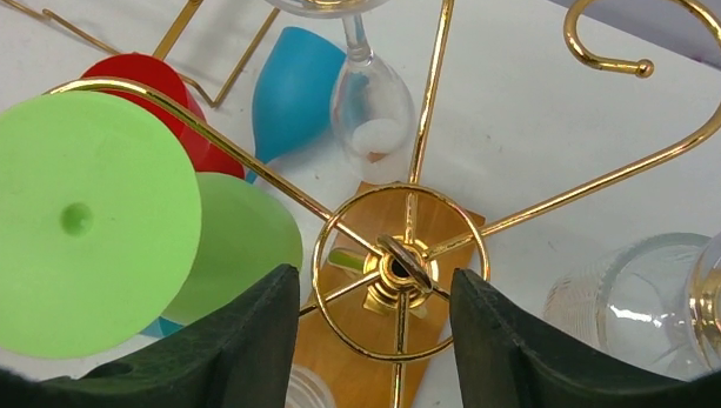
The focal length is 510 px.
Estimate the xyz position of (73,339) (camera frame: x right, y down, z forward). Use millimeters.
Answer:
(-76, 36, 137)

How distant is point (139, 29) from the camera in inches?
21.36

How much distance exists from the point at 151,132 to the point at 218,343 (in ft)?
0.273

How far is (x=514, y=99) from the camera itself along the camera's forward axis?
0.510 metres

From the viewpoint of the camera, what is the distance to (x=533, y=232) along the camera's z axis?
480 millimetres

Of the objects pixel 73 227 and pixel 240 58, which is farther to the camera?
pixel 240 58

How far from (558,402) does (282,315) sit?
77 millimetres

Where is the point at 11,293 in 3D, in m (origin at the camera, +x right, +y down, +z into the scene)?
(-0.094, 0.024, 0.140)

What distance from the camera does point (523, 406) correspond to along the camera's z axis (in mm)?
71

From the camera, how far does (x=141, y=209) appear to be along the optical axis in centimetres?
14.5

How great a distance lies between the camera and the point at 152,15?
0.545 metres

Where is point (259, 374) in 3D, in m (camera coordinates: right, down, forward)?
(-0.020, 0.033, 0.100)

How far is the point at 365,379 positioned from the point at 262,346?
362mm

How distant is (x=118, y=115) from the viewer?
0.150m

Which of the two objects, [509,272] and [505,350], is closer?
[505,350]

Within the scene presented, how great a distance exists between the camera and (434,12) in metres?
0.531

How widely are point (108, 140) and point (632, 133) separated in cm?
49.2

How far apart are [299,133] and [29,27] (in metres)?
0.329

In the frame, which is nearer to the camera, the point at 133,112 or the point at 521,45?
the point at 133,112

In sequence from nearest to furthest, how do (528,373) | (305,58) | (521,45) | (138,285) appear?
(528,373) → (138,285) → (305,58) → (521,45)

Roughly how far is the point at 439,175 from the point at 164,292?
1.257 ft

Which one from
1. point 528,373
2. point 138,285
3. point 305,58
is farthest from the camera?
point 305,58

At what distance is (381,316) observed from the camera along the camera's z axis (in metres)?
0.447
